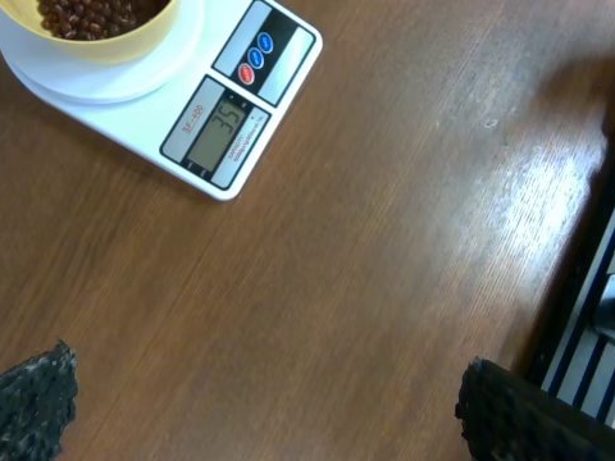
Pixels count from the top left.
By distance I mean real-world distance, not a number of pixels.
(1) Q: distance between the spot at pixel (514, 305) and the spot at pixel (347, 155)? Answer in a sentence.
Solution: distance from the spot at pixel (514, 305) to the spot at pixel (347, 155) is roughly 17.5cm
(2) Which is the more faraway one, the spot at pixel (188, 222) or the spot at pixel (156, 40)? Answer in a sentence.
Solution: Seen from the camera, of the spot at pixel (188, 222) and the spot at pixel (156, 40) the further one is the spot at pixel (188, 222).
(3) Say whether the spot at pixel (23, 197) sits closer to the lens than the spot at pixel (514, 305) does.
Solution: Yep
(4) Distance of the spot at pixel (245, 159) from the lens? Answer in a sentence.
Solution: The spot at pixel (245, 159) appears at a camera distance of 29.7cm.
(5) Is the spot at pixel (347, 155) in excess of 70cm from the lens?
Solution: Nope
(6) what depth is the spot at pixel (529, 255) at
Answer in a sentence.
Solution: The depth of the spot at pixel (529, 255) is 34.4cm.
